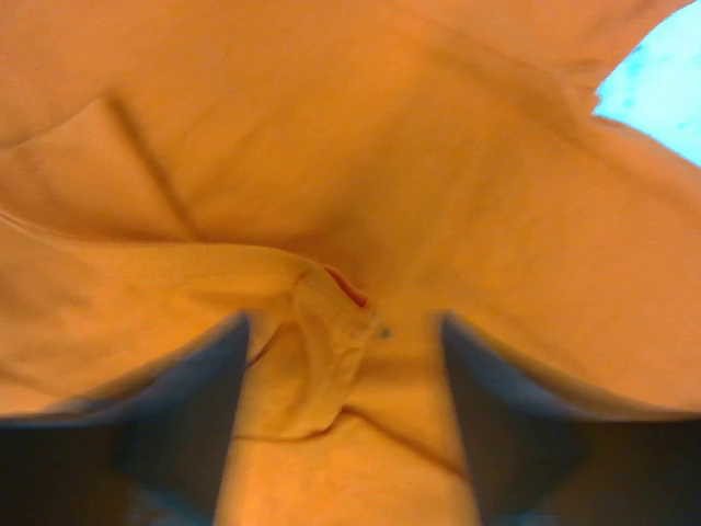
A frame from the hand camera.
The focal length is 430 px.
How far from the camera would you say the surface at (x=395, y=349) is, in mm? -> 188
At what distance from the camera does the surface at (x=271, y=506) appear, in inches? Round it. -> 8
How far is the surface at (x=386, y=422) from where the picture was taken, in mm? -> 195
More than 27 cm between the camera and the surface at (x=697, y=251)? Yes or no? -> No.
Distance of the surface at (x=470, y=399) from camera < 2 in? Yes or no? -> No.
